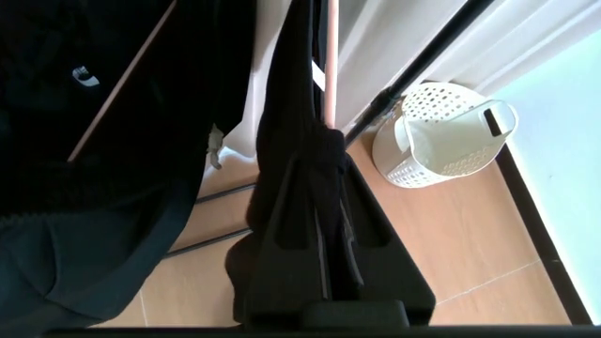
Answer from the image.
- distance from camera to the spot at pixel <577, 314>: 1.25 metres
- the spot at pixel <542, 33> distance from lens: 0.89 metres
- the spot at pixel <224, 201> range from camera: 1.21 metres
